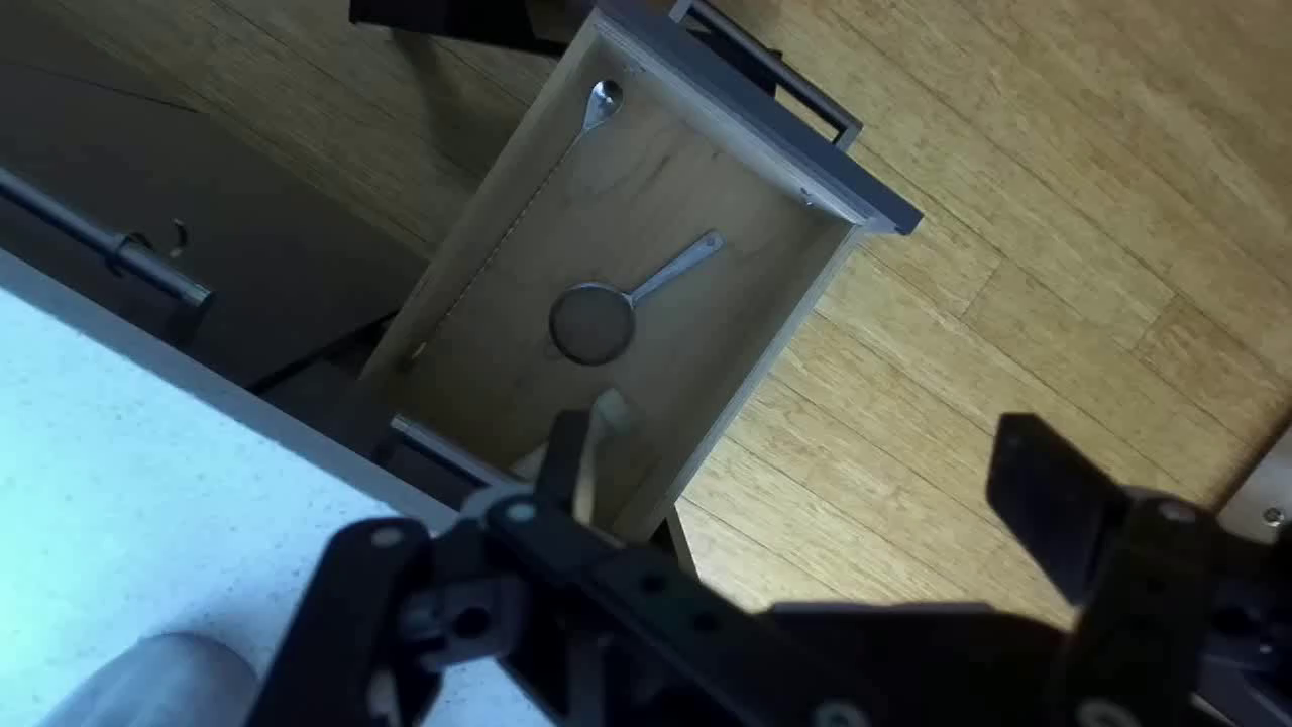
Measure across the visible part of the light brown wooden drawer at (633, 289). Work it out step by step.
Actual span ≈ 27.8 cm
Edges: (487, 177), (755, 382)
Span in the image = √((755 - 487)² + (382 - 177)²) = 337 px
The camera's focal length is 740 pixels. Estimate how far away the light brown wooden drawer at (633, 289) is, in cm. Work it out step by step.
Depth = focal length · actual span / span in the image = 740 · 27.8 / 337 = 61.0 cm
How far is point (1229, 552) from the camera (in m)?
0.113
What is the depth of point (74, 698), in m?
0.326
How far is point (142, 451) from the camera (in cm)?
34.9
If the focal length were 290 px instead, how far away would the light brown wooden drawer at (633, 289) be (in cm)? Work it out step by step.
Depth = focal length · actual span / span in the image = 290 · 27.8 / 337 = 23.9 cm
